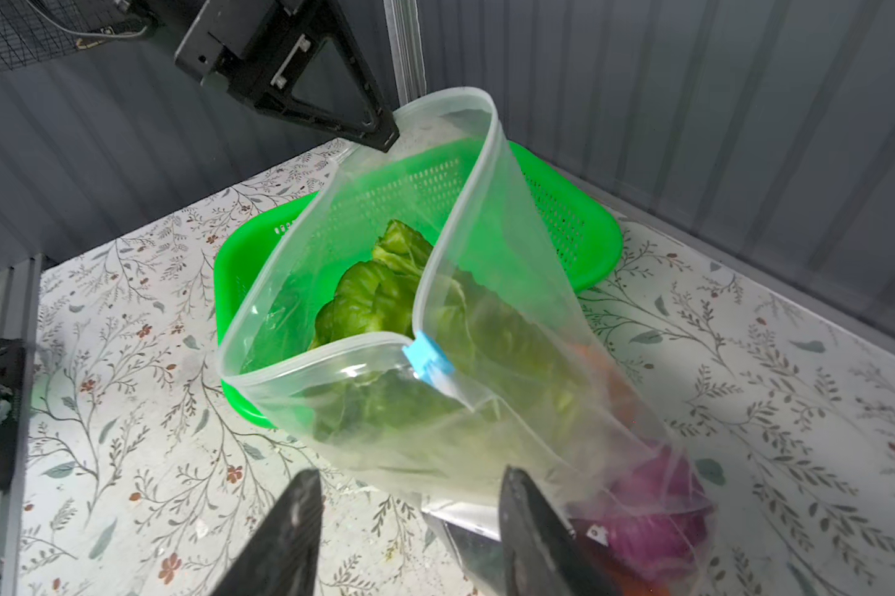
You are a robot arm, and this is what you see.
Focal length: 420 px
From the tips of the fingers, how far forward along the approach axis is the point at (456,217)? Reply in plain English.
Approx. 7.5 centimeters.
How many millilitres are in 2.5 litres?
2500 millilitres
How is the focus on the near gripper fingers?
Soft and blurry
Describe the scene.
A clear plastic bag holding leafy green produce and a purple item is open above a surface with a floral pattern. A bright green basket sits behind it, and a black gripper holds the bag's rim at the top. Grey ribbed panels stand in the background.
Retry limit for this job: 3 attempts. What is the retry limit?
The retry limit is 3 attempts.
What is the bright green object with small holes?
It is a plastic basket.
